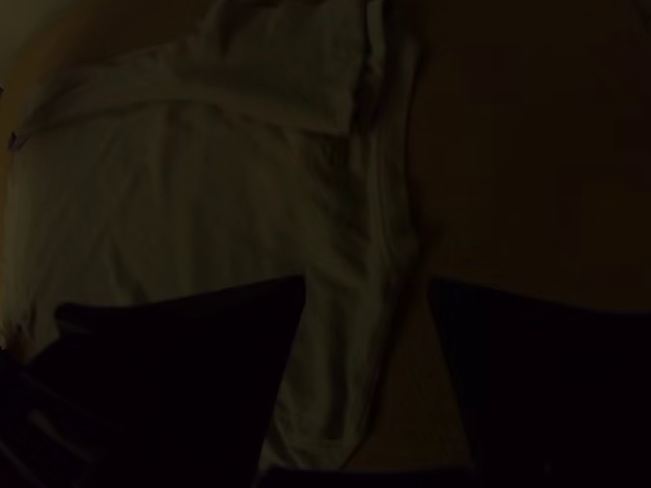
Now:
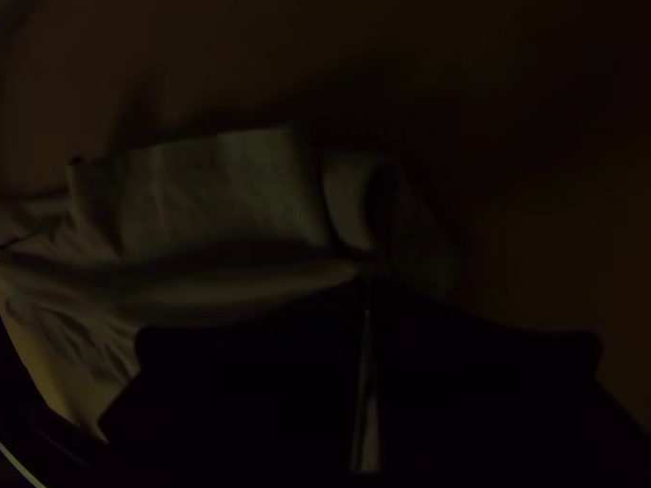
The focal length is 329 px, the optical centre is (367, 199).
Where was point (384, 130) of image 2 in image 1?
[396, 12]
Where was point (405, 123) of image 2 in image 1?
[405, 11]
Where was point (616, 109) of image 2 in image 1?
[499, 16]
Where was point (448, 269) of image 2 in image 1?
[421, 56]
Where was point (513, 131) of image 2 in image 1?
[449, 17]
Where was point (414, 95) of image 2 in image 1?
[409, 3]
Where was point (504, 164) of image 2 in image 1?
[446, 26]
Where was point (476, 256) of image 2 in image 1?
[435, 57]
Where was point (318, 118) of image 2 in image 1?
[369, 6]
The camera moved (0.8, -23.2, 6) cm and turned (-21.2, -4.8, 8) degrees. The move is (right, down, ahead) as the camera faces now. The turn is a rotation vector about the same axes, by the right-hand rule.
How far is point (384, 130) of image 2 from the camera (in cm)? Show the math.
Same point in image 1: (396, 12)
Lens distortion: too large to triangulate
Estimated depth ≈ 12.0 cm
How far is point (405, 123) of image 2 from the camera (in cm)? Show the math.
Same point in image 1: (405, 11)
Lens distortion: too large to triangulate
Estimated depth ≈ 11.9 cm
